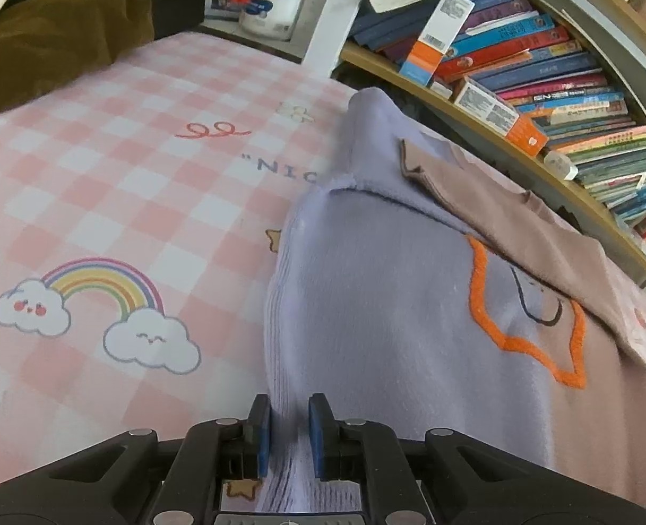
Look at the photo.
<question>Along the viewing direction, how far away is pixel (180,491)?</question>
<answer>6.1 cm</answer>
<question>Which one is less deep in the scene, pixel (84,193) or the bookshelf located at (556,80)?</question>
<answer>pixel (84,193)</answer>
<question>Along the viewing direction, how far away is pixel (137,466)?</question>
<answer>6.8 cm</answer>
<question>What's the 3D distance the bookshelf located at (556,80) to the pink checked bedcover located at (88,197)?</question>
<answer>59.4 cm</answer>
<question>What's the distance to pixel (43,450) from the camera position?</question>
<answer>11.0 cm</answer>
